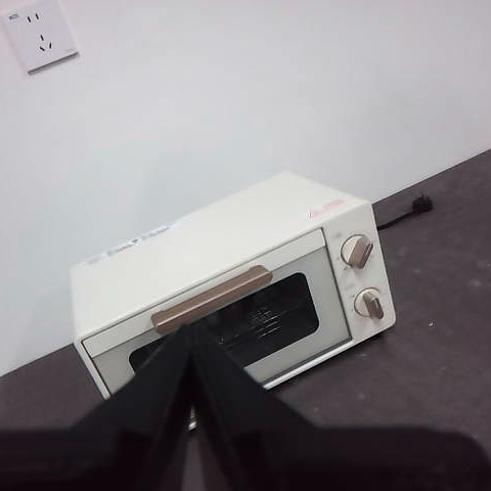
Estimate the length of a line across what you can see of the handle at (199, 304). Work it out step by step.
Actual span: about 13.2 cm
Endpoints: (155, 326), (270, 271)
Apparent span = sqrt((270 - 155)^2 + (326 - 271)^2) = 127 px
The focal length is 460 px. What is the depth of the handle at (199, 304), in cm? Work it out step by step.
Distance = focal length * actual span / apparent span = 460 * 13.2 / 127 = 47.8 cm
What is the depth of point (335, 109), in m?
0.906
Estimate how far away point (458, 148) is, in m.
1.001
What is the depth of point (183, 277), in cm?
51.0
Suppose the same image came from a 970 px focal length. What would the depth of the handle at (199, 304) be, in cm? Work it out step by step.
Distance = focal length * actual span / apparent span = 970 * 13.2 / 127 = 100.8 cm
